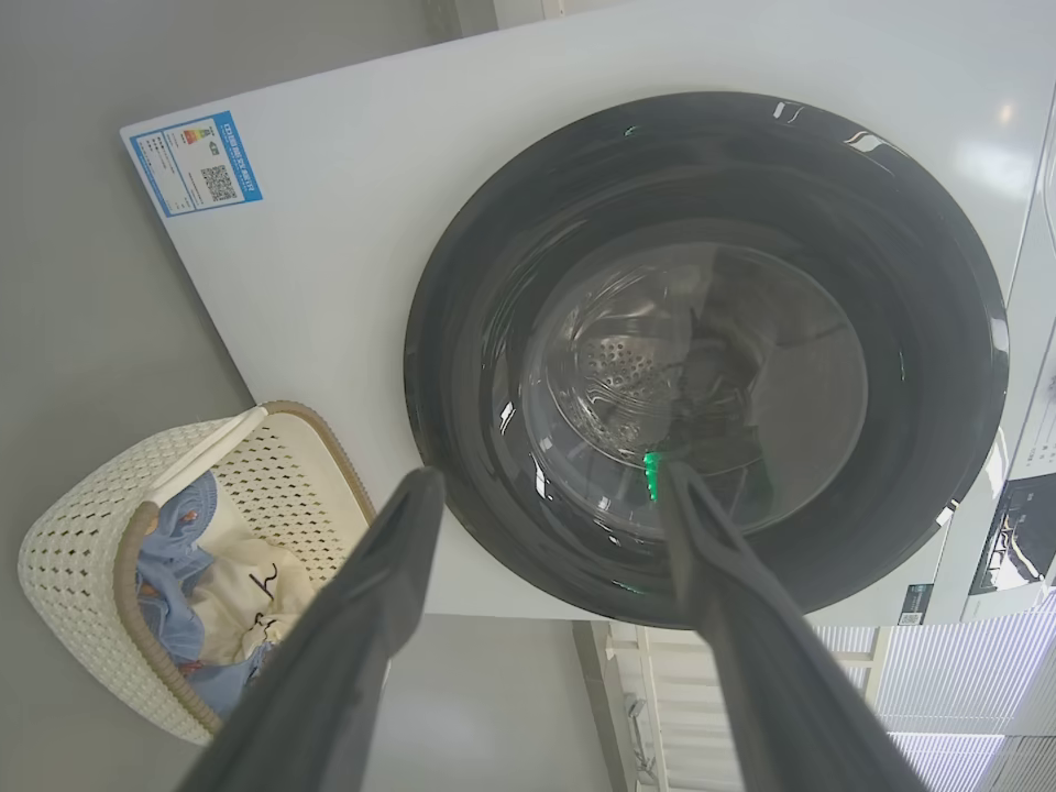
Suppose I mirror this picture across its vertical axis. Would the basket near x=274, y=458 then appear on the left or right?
Right.
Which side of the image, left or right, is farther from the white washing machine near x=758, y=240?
Left.
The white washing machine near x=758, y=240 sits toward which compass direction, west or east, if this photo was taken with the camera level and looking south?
West.
